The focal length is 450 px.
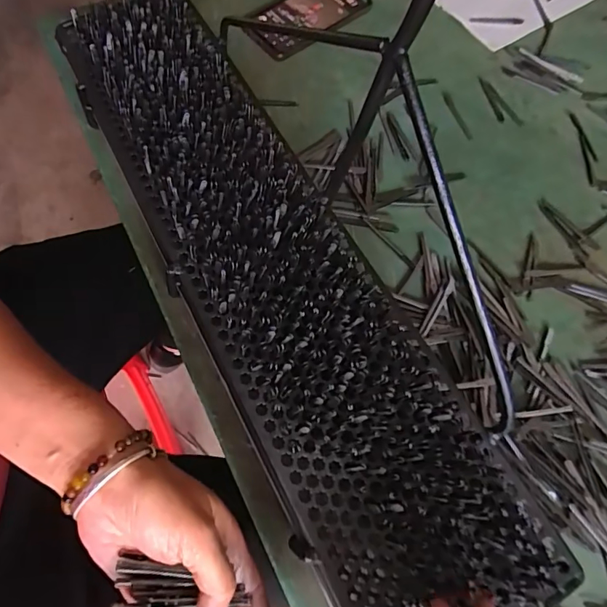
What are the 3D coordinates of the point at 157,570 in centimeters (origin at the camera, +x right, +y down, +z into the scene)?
(-8.5, 14.7, 25.8)

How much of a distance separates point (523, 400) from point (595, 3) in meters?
0.557

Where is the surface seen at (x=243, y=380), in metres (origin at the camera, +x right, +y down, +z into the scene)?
(-0.046, 0.052, 0.324)

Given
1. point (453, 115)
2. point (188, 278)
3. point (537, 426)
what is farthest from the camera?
point (453, 115)

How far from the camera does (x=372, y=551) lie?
312 millimetres

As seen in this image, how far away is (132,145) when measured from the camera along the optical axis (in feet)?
1.193

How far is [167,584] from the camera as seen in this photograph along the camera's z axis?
0.851ft

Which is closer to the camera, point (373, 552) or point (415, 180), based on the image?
point (373, 552)

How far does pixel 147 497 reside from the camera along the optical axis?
23.6 cm

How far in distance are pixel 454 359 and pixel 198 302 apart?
236mm

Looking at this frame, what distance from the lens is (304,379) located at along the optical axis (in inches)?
13.04

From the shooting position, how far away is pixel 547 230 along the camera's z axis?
50.4 centimetres

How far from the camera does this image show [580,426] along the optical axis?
1.416 feet

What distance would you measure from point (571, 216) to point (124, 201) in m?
0.456

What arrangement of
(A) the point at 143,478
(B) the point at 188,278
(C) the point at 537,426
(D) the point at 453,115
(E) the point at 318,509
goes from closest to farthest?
1. (A) the point at 143,478
2. (E) the point at 318,509
3. (B) the point at 188,278
4. (C) the point at 537,426
5. (D) the point at 453,115

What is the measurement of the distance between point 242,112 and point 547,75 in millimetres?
411

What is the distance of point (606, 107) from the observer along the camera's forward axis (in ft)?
1.889

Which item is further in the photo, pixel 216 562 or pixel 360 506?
pixel 360 506

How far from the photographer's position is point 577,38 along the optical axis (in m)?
0.611

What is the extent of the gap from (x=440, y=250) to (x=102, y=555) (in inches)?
14.89

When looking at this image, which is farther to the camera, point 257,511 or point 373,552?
point 257,511

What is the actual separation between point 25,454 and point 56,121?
121.2 centimetres

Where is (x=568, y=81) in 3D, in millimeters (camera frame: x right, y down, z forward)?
(308, -272, 580)
